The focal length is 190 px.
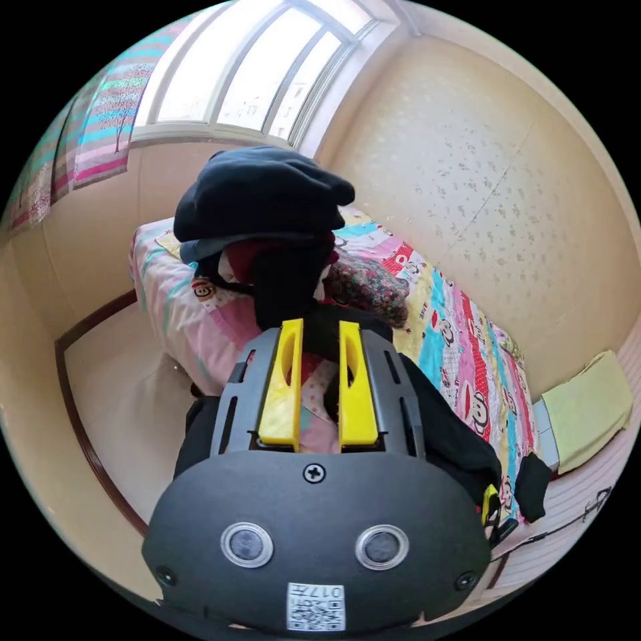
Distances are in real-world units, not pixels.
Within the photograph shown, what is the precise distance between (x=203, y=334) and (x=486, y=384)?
3.575 ft

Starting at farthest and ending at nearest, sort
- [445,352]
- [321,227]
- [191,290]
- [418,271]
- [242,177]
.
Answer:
[418,271]
[445,352]
[191,290]
[321,227]
[242,177]

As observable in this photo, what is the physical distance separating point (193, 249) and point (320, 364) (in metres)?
0.344

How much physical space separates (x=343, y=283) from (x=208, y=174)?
0.389m

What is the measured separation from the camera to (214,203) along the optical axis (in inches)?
7.82

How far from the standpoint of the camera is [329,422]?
31.1 centimetres

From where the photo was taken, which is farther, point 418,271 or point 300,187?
point 418,271

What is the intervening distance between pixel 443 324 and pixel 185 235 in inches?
38.51

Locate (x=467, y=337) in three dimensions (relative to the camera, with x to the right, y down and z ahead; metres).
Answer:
(0.841, 0.058, 0.897)

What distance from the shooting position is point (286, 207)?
22.9cm

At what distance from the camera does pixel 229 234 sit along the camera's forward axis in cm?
26.2

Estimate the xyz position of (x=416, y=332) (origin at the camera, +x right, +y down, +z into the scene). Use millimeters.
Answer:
(343, 17, 637)

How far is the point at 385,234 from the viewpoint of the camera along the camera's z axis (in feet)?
4.526

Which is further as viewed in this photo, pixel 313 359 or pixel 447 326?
pixel 447 326

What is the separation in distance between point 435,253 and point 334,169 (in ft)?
4.062

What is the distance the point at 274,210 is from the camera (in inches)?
9.04

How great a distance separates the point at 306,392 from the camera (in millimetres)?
326

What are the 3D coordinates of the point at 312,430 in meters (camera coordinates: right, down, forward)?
(-0.018, 0.178, 0.299)

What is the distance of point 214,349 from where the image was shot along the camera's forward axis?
0.315 m

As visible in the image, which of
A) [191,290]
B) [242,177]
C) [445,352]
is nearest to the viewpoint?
[242,177]

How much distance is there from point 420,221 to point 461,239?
0.380 metres

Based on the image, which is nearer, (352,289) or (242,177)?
(242,177)

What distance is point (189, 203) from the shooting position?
0.731 feet
